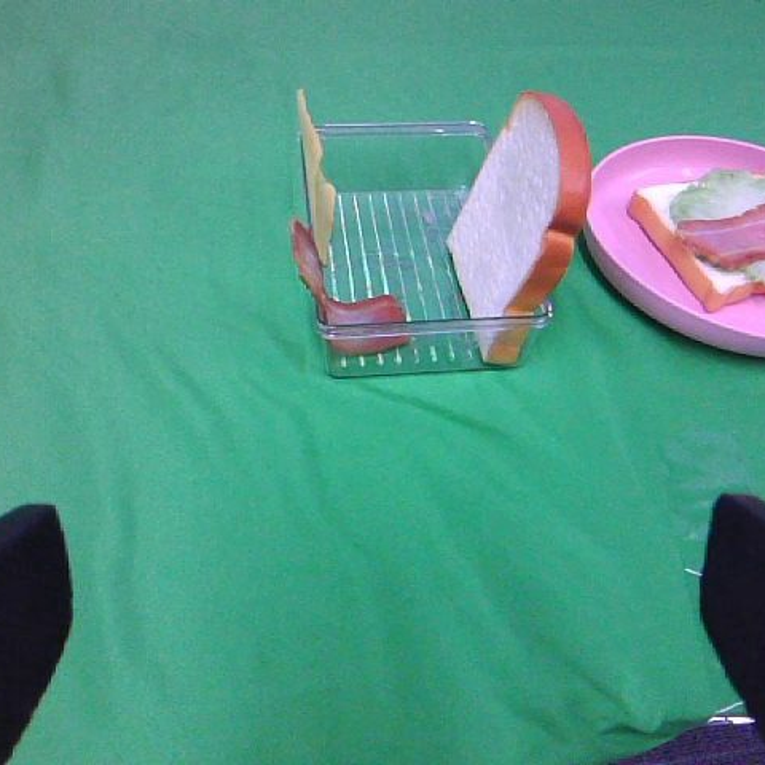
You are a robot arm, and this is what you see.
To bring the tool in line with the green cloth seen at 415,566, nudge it right.
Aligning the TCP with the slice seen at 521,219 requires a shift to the right.
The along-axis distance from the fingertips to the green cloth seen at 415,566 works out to 22.3 centimeters.
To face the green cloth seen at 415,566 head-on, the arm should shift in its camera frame down.
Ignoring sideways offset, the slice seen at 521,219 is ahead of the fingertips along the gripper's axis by 32.5 centimeters.
